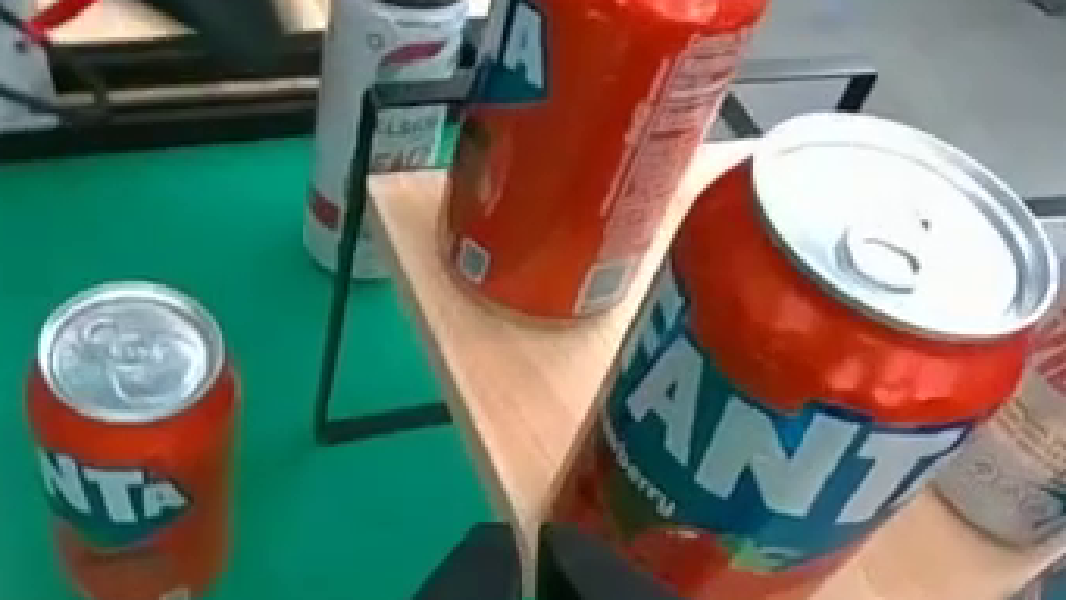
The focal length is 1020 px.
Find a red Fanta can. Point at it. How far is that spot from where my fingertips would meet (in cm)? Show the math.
Where the fingertips would meet: pixel (545, 571), depth ~ 10.9 cm
Red Fanta can: pixel (823, 351), depth ~ 16.2 cm
Ahead = object depth - fingertip depth = 16.2 - 10.9 = 5.3 cm
Right of the fingertips ~ 5.0 cm
Down from the fingertips ~ -2.6 cm
Total distance = sqrt(ahead**2 + right**2 + down**2) = sqrt(5.3**2 + 5.0**2 + (-2.6)**2) = 7.7 cm
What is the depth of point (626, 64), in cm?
23.6
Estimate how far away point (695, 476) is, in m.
0.191
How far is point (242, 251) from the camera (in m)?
0.507
